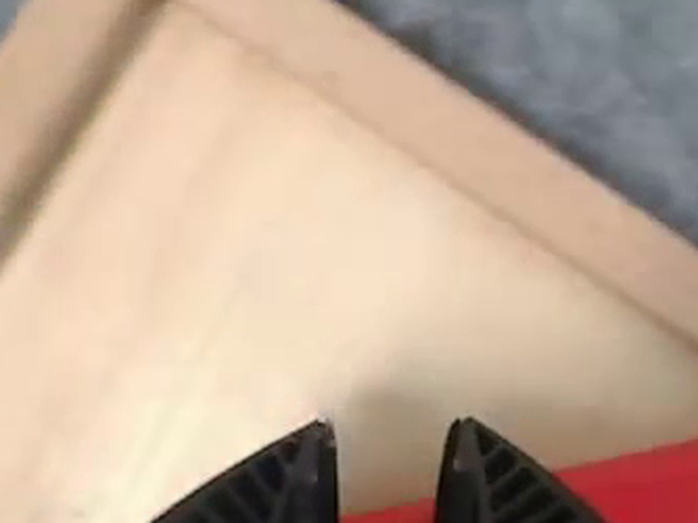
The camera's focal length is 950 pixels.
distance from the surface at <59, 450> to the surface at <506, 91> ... 8.2 centimetres
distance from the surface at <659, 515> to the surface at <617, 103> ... 5.9 centimetres
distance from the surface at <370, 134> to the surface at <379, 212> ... 1.1 centimetres
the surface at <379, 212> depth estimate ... 13.4 centimetres
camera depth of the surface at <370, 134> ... 13.4 centimetres
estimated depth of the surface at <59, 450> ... 13.6 centimetres
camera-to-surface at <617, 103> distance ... 13.7 centimetres
